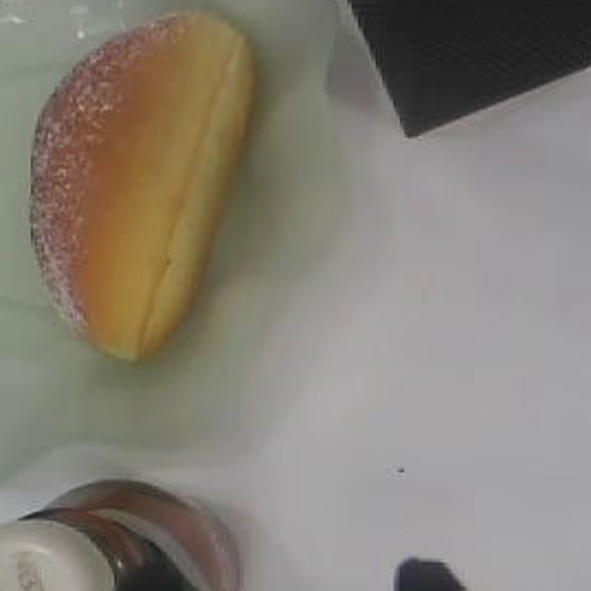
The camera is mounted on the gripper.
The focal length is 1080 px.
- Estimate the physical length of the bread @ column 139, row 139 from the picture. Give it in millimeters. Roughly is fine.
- 106 millimeters
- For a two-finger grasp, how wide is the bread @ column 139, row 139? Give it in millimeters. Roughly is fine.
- 61 millimeters
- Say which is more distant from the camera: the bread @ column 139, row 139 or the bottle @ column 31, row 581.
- the bread
